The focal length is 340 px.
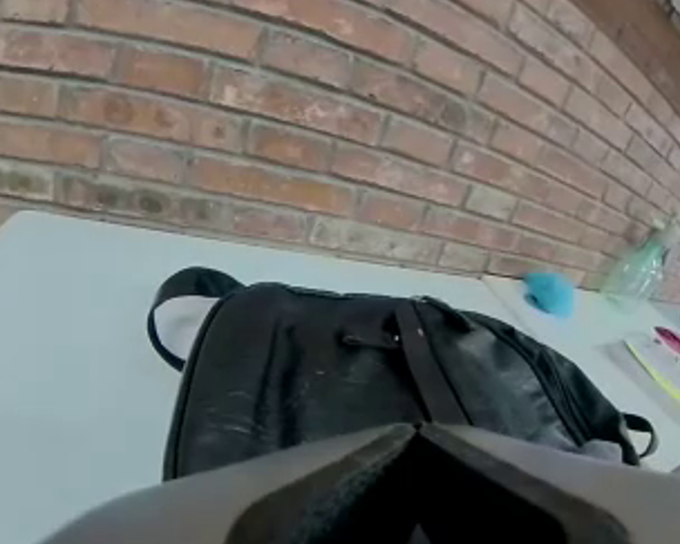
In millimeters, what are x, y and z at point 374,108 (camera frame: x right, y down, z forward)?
(43, -230, 443)

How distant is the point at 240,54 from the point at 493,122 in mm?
388

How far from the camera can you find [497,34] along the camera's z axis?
40.1 cm

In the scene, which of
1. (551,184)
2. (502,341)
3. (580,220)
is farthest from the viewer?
(580,220)

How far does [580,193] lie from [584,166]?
0.205 feet

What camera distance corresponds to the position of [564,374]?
0.921ft

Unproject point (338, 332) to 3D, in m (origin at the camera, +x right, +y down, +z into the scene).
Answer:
(-0.001, 0.041, 0.228)

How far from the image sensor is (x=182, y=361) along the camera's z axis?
0.305 meters

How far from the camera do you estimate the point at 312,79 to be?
16.12 inches

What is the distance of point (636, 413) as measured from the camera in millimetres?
370

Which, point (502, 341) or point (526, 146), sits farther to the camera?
point (526, 146)

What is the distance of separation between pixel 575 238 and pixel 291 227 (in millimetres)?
636

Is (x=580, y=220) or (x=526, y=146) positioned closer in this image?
(x=526, y=146)

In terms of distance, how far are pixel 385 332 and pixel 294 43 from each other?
0.373m

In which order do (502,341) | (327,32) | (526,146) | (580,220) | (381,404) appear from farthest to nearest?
(580,220) → (526,146) → (327,32) → (502,341) → (381,404)

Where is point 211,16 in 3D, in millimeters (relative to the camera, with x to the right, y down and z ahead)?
(-167, -302, 347)

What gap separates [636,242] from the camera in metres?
0.726

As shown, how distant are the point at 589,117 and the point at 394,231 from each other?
1.460ft

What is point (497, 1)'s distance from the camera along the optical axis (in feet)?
1.218

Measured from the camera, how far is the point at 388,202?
1.731 ft

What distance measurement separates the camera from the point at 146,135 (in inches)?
16.09

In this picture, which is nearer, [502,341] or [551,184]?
[502,341]

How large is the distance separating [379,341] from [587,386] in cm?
23.1
